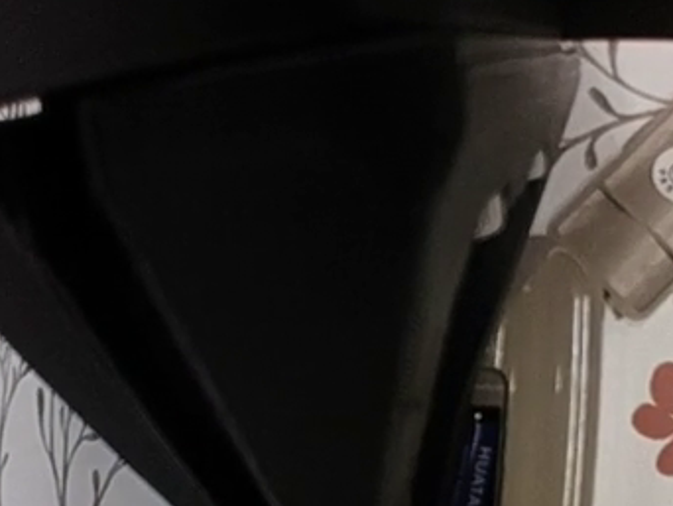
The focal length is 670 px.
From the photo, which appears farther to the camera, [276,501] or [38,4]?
[276,501]

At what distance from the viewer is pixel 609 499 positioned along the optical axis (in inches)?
3.97

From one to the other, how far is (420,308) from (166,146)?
0.017 metres

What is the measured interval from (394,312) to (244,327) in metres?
0.010

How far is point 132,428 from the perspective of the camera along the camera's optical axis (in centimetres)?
6.1

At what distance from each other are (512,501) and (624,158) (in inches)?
2.53

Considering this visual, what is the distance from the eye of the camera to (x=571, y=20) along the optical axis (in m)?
0.066

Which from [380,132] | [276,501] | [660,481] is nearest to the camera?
[380,132]

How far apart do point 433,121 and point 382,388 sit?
0.064ft

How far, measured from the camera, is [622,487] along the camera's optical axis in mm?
101

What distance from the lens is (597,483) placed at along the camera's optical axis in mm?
102

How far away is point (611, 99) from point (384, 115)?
0.102 m

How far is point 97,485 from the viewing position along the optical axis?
14.8 cm

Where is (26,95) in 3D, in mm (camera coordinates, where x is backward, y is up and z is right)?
(-40, 10, -20)

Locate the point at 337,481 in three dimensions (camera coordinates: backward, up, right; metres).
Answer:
(-0.052, -0.018, 0.000)

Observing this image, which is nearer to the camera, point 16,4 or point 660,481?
point 16,4

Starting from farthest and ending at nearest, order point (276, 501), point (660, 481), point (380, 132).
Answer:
point (660, 481) > point (276, 501) > point (380, 132)

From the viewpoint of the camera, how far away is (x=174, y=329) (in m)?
0.046

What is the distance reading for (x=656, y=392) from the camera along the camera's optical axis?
0.102 metres

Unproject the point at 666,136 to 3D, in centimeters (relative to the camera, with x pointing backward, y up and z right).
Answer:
(-11.1, 2.2, 6.0)

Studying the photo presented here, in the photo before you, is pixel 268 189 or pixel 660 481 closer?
pixel 268 189

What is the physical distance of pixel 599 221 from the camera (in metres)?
0.112
